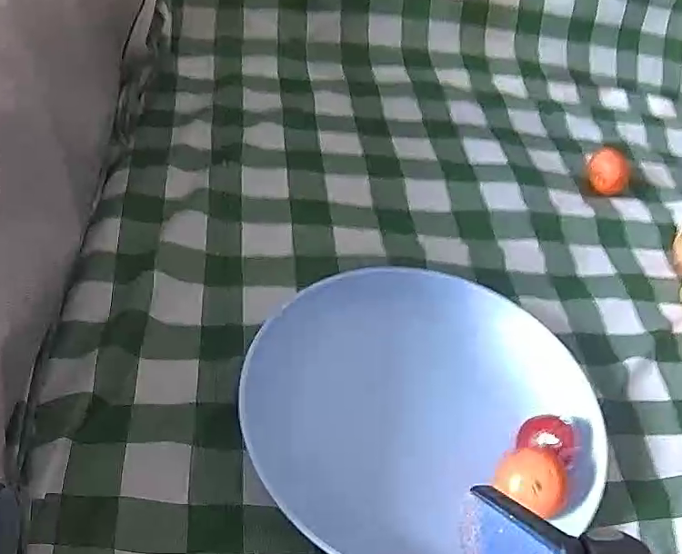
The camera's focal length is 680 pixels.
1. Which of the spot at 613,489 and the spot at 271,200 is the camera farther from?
The spot at 271,200
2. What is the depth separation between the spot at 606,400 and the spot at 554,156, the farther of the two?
Roughly 175 millimeters
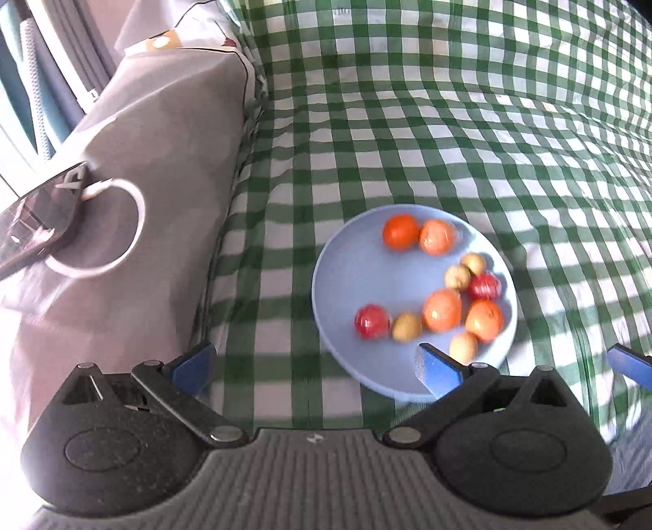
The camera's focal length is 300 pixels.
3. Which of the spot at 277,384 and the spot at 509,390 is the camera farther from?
The spot at 277,384
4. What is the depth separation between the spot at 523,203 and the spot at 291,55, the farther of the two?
Roughly 108 millimeters
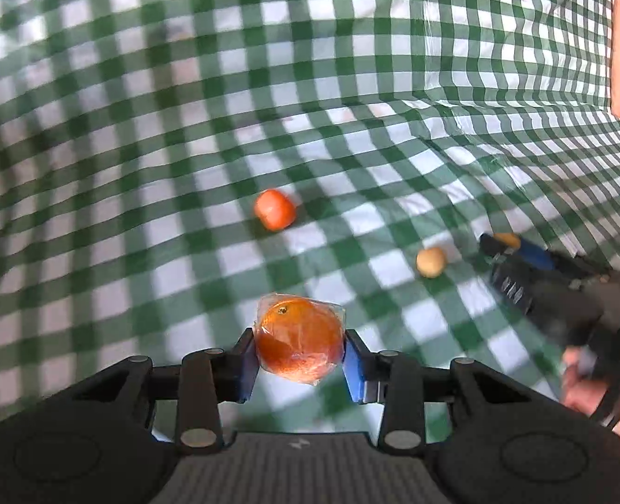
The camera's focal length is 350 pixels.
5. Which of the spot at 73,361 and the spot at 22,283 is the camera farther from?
The spot at 22,283
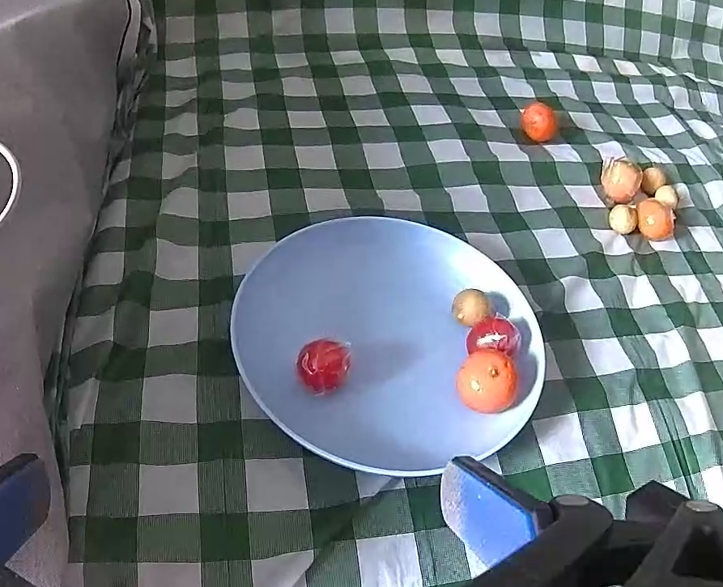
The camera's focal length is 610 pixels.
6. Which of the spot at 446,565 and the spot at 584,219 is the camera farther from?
The spot at 584,219
